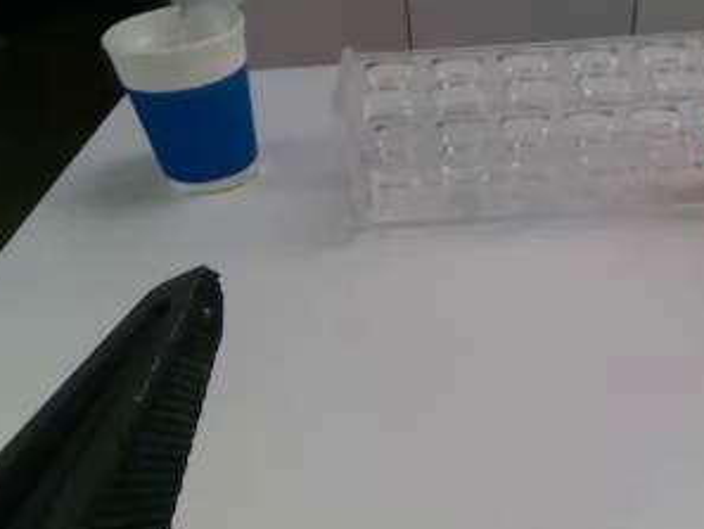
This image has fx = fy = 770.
measured depth of the cup located at (183, 74)	41 centimetres
the cup located at (183, 74) width across	6 centimetres
the cup located at (183, 74) long side	11 centimetres
